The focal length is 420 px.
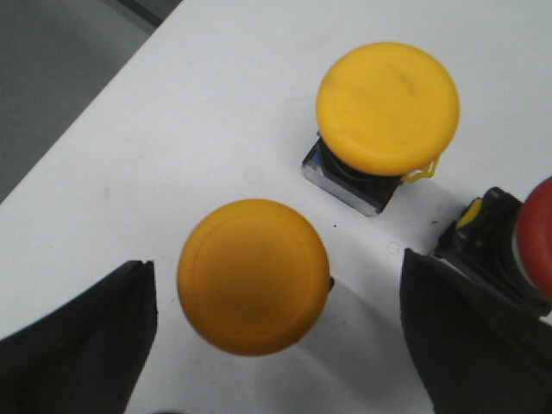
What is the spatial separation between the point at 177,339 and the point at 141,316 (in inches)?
3.12

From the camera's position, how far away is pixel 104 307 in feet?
0.28

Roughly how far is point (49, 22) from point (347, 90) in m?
1.22

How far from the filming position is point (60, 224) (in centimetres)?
18.7

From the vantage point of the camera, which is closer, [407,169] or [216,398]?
[407,169]

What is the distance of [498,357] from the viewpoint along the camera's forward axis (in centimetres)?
7.6

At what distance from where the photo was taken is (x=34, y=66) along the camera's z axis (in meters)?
1.07

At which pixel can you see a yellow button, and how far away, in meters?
(254, 276), 0.104 meters

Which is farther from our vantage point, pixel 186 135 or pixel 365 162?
pixel 186 135

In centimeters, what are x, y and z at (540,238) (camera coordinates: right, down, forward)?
(6.3, 1.2, 10.2)

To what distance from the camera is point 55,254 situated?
0.18 meters

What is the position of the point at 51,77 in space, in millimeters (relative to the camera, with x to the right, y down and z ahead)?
(-562, -275, 1063)

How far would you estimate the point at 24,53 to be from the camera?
108.0cm

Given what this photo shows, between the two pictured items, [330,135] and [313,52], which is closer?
[330,135]

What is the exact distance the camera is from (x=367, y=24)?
20.3 cm

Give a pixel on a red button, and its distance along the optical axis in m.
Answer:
[539, 237], 0.102 m

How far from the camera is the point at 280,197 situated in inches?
7.32
